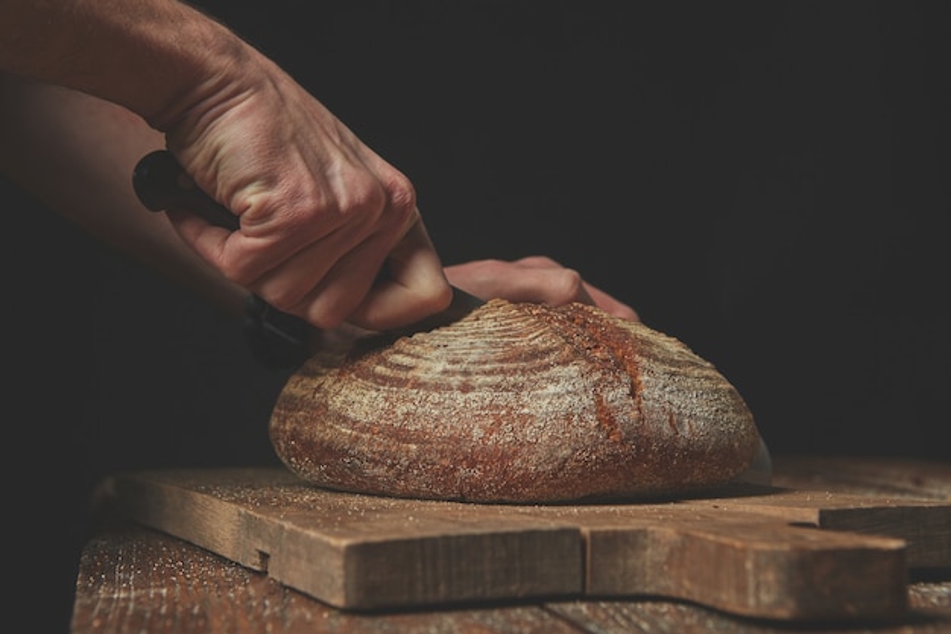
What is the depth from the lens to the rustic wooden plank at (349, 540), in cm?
77.1
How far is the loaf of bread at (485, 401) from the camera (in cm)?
91.9
